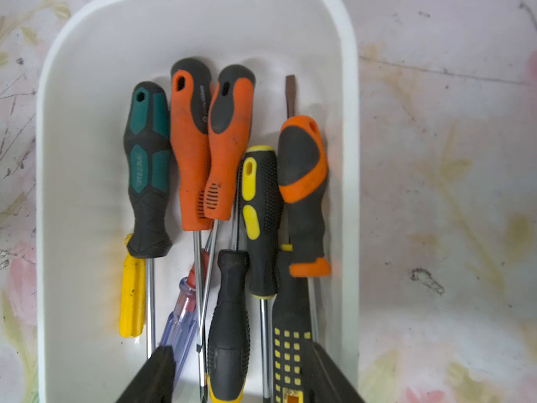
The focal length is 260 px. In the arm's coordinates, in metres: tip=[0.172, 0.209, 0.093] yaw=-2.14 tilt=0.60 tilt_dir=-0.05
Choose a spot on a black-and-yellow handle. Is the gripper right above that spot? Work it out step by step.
Black-and-yellow handle: pixel (260, 191)
Where the gripper would land: (270, 306)
Gap right in the image ≈ -0.004 m
Gap up in the image ≈ 0.062 m
Image right, in the arm's axes = (cos(yaw), sin(yaw)) = (cos(-2.14), sin(-2.14)) = (-0.539, -0.842)
Image up, in the arm's axes = (-sin(yaw), cos(yaw)) = (0.842, -0.539)
Move = gap right × image right + gap up × image up = -0.004 × (-0.539, -0.842) + 0.062 × (0.842, -0.539) = (0.054, -0.030) m
Target = tip + move = (0.172, 0.209) + (0.054, -0.030) = (0.226, 0.179) m
Length of the move = √(0.054² + (-0.030)²) = 0.062 m
Lined up (within 0.02 m)? 0.062 ≥ 0.02, so no
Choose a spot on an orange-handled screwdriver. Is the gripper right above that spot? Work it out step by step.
Orange-handled screwdriver: pixel (189, 74)
Where the gripper would land: (270, 306)
Gap right in the image ≈ -0.047 m
Gap up in the image ≈ 0.130 m
Image right, in the arm's axes = (cos(yaw), sin(yaw)) = (cos(-2.14), sin(-2.14)) = (-0.539, -0.842)
Image up, in the arm's axes = (-sin(yaw), cos(yaw)) = (0.842, -0.539)
Move = gap right × image right + gap up × image up = -0.047 × (-0.539, -0.842) + 0.130 × (0.842, -0.539) = (0.135, -0.030) m
Target = tip + move = (0.172, 0.209) + (0.135, -0.030) = (0.307, 0.179) m
Length of the move = √(0.135² + (-0.030)²) = 0.138 m
Lined up (within 0.02 m)? 0.138 ≥ 0.02, so no
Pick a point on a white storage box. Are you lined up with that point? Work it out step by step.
White storage box: pixel (273, 25)
Where the gripper would land: (270, 306)
Gap right in the image ≈ 0.005 m
Gap up in the image ≈ 0.144 m
Image right, in the arm's axes = (cos(yaw), sin(yaw)) = (cos(-2.14), sin(-2.14)) = (-0.539, -0.842)
Image up, in the arm's axes = (-sin(yaw), cos(yaw)) = (0.842, -0.539)
Move = gap right × image right + gap up × image up = 0.005 × (-0.539, -0.842) + 0.144 × (0.842, -0.539) = (0.119, -0.082) m
Target = tip + move = (0.172, 0.209) + (0.119, -0.082) = (0.291, 0.127) m
Length of the move = √(0.119² + (-0.082)²) = 0.145 m
Lined up (within 0.02 m)? 0.145 ≥ 0.02, so no
